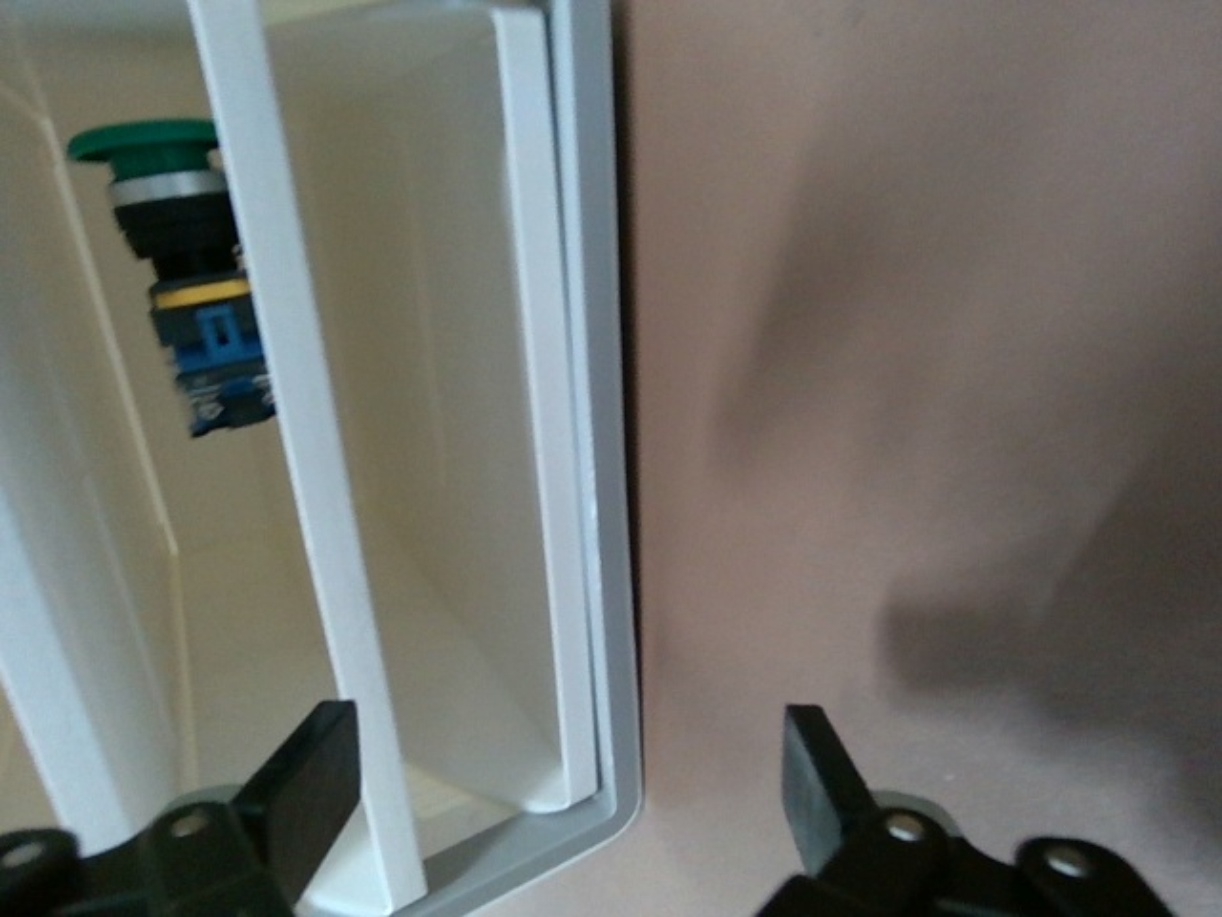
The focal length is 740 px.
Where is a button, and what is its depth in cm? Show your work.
Pixel: (182, 266)
Opposite edges: (137, 121), (204, 433)
Size in the image = sqrt((204 - 137)**2 + (433 - 121)**2) = 319 px
Real size ~ 7.6 cm
Depth = focal length * real size / size in the image = 740 * 7.6 / 319 = 17.6 cm
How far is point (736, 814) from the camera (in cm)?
21.9
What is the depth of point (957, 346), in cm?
12.4
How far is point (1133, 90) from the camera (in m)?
0.10
